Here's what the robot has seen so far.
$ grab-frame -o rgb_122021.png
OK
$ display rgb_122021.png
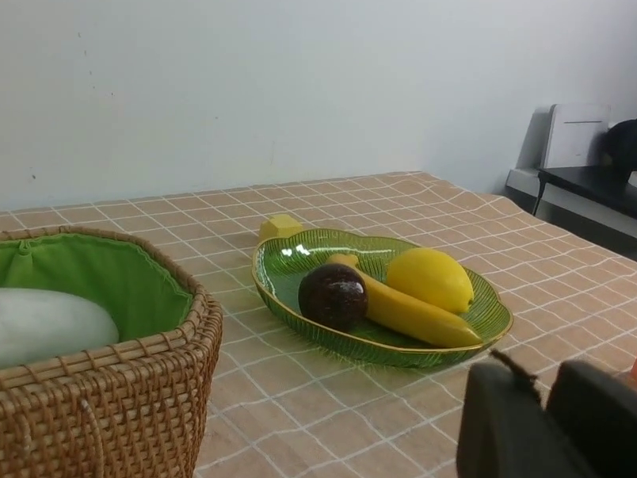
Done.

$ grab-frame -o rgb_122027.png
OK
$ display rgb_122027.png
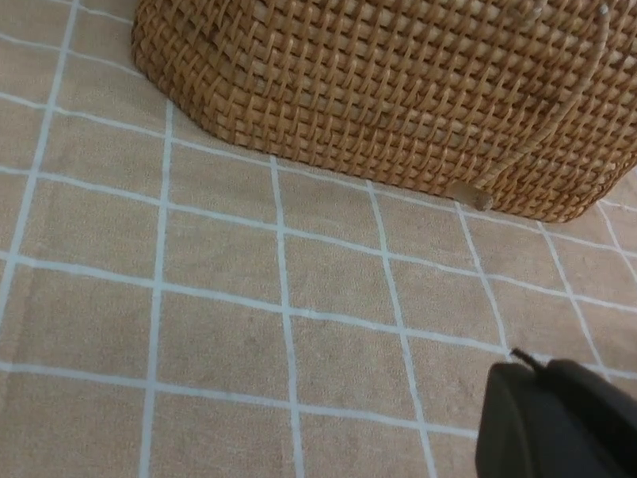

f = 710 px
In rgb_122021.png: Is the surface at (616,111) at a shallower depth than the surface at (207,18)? No
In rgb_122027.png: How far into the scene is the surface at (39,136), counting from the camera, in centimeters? From where the picture was taken, the surface at (39,136) is about 27.2 cm away.
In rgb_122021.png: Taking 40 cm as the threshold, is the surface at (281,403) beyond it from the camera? Yes
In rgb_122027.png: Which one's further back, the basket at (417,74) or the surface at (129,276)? Between the basket at (417,74) and the surface at (129,276), the one lying at greater depth is the basket at (417,74).
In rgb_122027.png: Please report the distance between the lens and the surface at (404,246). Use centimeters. From the look of it, the surface at (404,246) is 32.5 cm from the camera.
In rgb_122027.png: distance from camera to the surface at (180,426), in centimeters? Along the camera's viewing axis, the surface at (180,426) is 21.6 cm out.
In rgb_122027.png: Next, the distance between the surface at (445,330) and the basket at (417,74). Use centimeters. Straight-line distance, the surface at (445,330) to the basket at (417,74): 10.5 cm.
